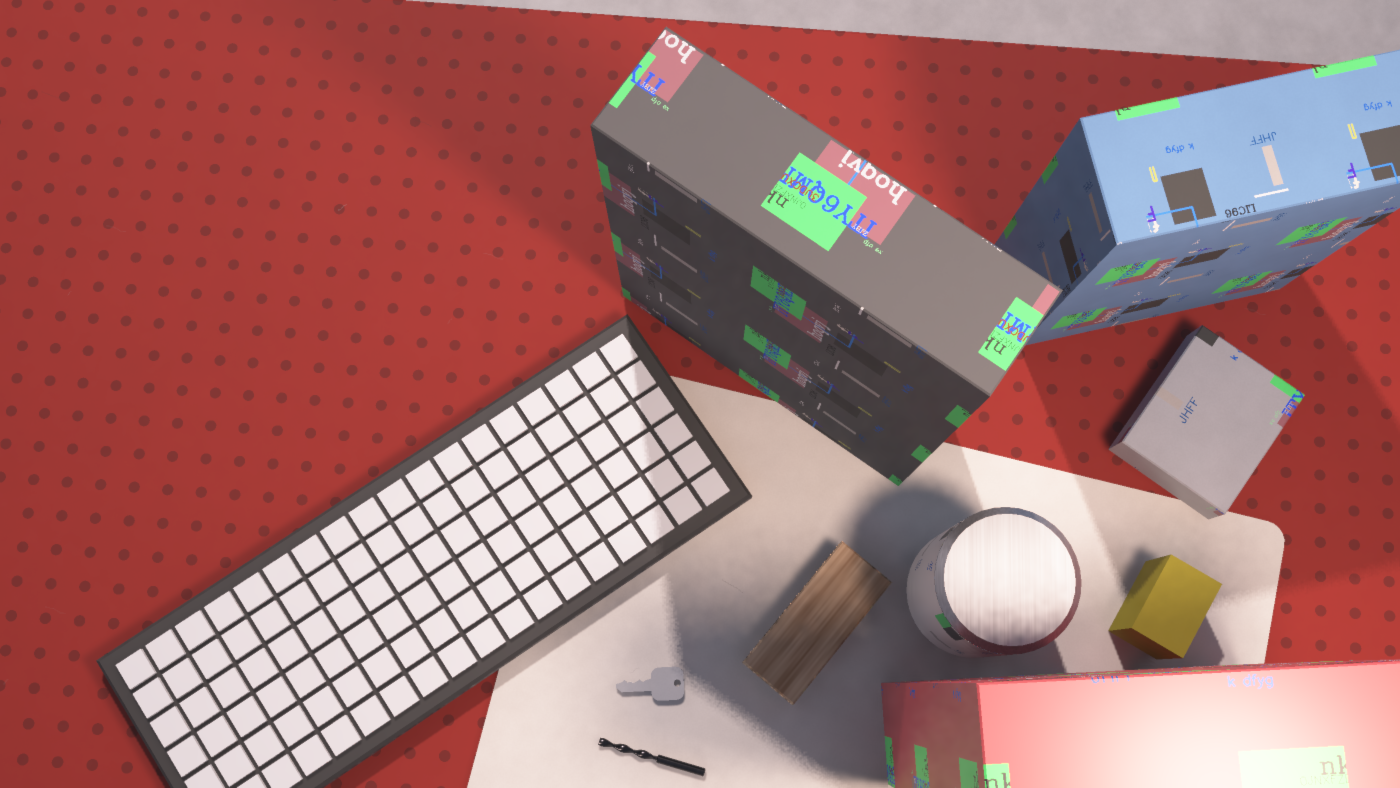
how far away is the keyboard at (428,576) from the camera in this shot
Report lengths in inches.
=> Approximately 32.6 inches
Please tell me the depth of the point at (1233,277) as seen from the camera. Report lengths in inches.
=> Approximately 31.8 inches
I need to know which of the box at (805,261) and the point at (229,362) is farther from the camera.
=> The point at (229,362)
How much distance lies between the can at (995,584) and the keyboard at (428,576), point to point in inches?
=> Approximately 12.5 inches
What's the camera depth reading for the can at (995,584) in inches?
=> Approximately 28.9 inches
Which lies at the greater depth: the point at (1107,127) or the point at (829,483)?
=> The point at (829,483)
dist the point at (611,268) to the box at (805,261) in inches?
=> Approximately 11.9 inches
So how far away from us is the point at (894,701) in this picture in inches?
=> Approximately 30.6 inches
